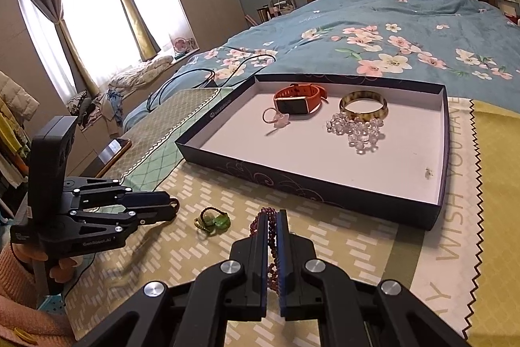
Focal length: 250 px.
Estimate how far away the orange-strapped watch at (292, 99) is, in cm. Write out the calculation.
Real size ≈ 6.4 cm
Edge pixels: (273, 99), (321, 99)
Apparent size = 321 − 273 = 48 px
Distance = focal length × real size / apparent size = 250 × 6.4 / 48 = 33.3 cm
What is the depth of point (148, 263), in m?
0.205
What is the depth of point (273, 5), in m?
2.302
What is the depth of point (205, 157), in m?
0.274
